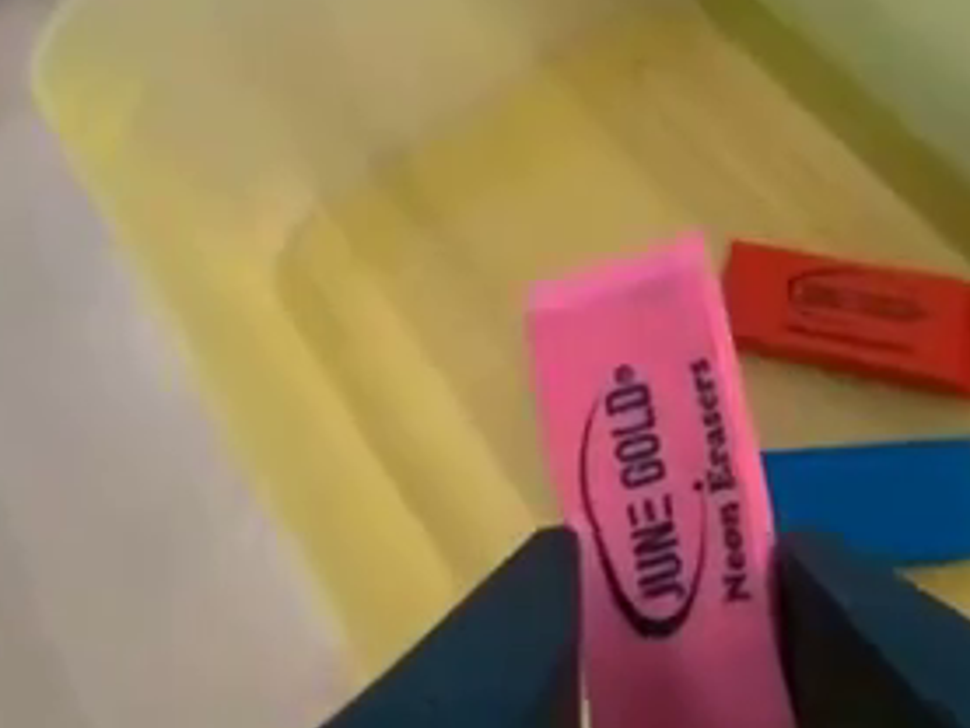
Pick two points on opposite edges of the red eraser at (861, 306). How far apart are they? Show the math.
True size ≈ 1.9 cm
Edges: (850, 372), (868, 268)
Apparent size = √((868 - 850)² + (372 - 268)²) = 106 px
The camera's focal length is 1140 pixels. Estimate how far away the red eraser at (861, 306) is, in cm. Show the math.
Distance = focal length × true size / apparent size = 1140 × 1.9 / 106 = 20.4 cm
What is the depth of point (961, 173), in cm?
19.7
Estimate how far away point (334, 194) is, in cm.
23.9
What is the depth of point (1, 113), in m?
0.277
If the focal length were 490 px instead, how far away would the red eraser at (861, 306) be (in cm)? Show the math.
Distance = focal length × true size / apparent size = 490 × 1.9 / 106 = 8.8 cm
